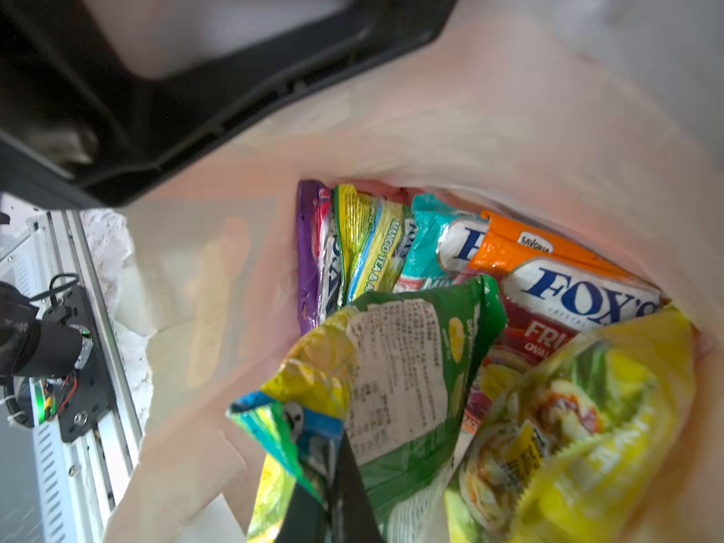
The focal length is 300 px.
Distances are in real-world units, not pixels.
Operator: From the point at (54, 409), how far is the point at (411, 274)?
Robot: 18.1 in.
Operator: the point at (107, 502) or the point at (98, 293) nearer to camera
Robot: The point at (107, 502).
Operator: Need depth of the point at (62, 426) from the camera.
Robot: 12.8 in.
